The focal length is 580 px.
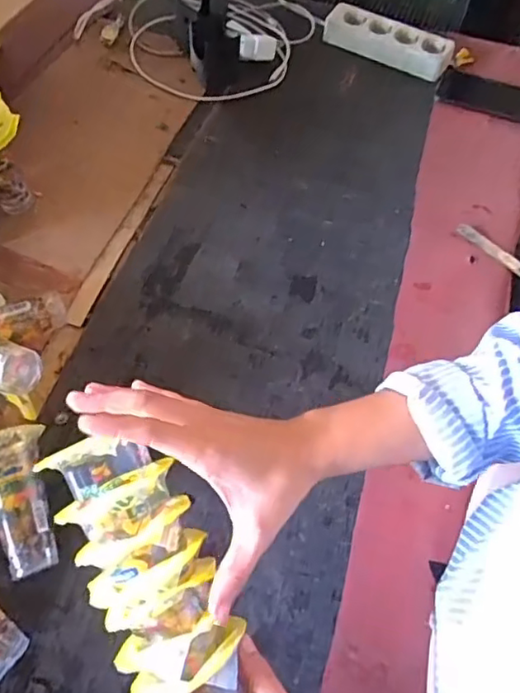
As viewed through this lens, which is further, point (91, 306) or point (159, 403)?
point (91, 306)

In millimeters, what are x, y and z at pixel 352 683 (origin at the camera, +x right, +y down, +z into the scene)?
(75, 273, 502)

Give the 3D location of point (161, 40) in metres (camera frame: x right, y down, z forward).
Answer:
(-0.155, -0.480, 0.858)

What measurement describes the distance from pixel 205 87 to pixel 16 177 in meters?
0.31

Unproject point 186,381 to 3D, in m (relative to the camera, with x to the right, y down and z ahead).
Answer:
(-0.078, 0.036, 0.617)

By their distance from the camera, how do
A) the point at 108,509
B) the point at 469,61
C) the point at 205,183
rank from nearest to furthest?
1. the point at 108,509
2. the point at 205,183
3. the point at 469,61

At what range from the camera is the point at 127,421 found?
331 millimetres

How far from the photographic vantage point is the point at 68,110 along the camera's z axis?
2.599 ft

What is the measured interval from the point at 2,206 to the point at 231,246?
0.28 metres

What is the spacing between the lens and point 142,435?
1.088 ft

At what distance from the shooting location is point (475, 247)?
2.361ft

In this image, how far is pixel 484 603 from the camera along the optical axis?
38.6 cm

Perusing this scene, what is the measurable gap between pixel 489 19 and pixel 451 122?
70.2 centimetres

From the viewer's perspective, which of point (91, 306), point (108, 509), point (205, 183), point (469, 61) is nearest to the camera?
point (108, 509)

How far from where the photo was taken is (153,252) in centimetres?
68.2

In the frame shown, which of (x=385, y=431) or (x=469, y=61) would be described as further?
(x=469, y=61)

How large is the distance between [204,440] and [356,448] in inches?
3.91

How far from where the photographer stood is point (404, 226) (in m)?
0.72

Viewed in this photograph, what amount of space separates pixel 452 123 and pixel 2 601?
0.79m

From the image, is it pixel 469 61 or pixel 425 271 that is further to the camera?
pixel 469 61

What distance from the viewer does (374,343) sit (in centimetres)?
65.2

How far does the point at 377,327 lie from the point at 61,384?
1.150 feet

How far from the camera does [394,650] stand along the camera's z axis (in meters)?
0.52
